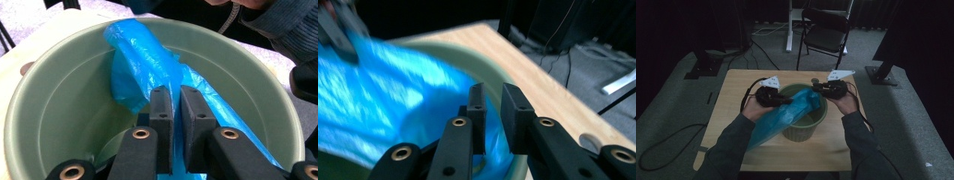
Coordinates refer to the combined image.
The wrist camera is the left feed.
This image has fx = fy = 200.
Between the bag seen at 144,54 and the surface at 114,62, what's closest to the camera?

the bag seen at 144,54

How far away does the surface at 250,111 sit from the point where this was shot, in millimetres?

203 millimetres

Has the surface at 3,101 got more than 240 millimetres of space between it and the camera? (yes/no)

yes

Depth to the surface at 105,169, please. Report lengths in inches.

2.6 inches

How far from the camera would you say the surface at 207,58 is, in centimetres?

23.5 centimetres

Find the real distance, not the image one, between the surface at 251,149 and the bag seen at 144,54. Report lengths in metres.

0.110 metres

